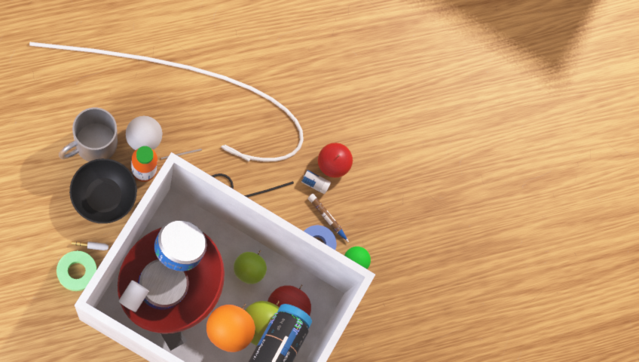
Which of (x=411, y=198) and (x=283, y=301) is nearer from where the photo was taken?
(x=283, y=301)

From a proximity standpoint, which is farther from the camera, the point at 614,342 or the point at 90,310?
the point at 614,342

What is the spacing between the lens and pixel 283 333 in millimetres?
2127

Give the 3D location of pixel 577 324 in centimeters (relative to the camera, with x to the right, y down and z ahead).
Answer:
(48.8, 27.1, 240.9)

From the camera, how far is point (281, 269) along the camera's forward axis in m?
2.346

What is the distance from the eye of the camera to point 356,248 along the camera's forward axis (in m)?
2.335

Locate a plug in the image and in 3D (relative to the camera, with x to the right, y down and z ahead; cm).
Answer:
[92,245], at (-40.9, 11.6, 229.6)

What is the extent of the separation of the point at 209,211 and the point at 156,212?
9.6cm

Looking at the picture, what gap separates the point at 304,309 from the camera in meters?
2.263

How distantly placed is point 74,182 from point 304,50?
0.506 m

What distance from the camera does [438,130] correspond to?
8.041ft

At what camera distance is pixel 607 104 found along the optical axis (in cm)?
251.3

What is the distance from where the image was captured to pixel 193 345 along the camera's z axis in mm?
2294

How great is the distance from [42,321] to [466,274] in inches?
30.89

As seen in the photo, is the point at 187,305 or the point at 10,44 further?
the point at 10,44

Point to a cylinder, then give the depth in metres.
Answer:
(133,296), 2.149 metres

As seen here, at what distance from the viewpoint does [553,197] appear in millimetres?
2456

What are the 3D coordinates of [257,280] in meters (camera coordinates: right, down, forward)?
(-0.112, 0.180, 2.294)

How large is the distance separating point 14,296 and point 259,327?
451 millimetres
